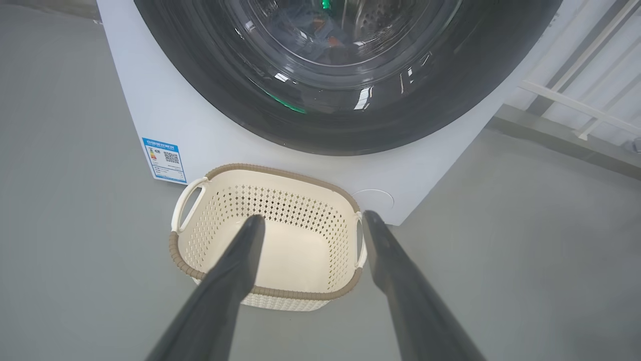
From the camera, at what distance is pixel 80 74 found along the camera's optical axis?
27.01 inches

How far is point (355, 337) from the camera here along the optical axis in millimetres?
407

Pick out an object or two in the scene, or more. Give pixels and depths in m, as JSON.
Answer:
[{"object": "basket", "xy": [280, 173], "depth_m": 0.462}]

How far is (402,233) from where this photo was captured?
23.26 inches

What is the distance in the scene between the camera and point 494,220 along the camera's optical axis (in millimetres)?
711

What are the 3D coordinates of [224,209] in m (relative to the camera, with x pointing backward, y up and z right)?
(-0.484, -0.066, -0.187)

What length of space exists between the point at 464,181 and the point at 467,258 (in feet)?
1.073

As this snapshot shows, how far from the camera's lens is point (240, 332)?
37.9 cm

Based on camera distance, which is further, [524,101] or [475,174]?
[524,101]

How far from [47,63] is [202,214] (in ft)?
2.500

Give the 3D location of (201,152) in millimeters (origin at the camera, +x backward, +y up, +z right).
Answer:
(-454, 43, -218)

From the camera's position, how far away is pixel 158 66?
341 millimetres

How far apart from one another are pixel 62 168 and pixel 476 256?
963 millimetres

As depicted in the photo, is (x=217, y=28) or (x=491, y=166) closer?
(x=217, y=28)

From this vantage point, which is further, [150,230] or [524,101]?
[524,101]

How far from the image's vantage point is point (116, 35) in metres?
0.315

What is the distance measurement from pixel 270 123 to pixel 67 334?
414mm

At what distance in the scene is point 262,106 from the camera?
0.348 meters
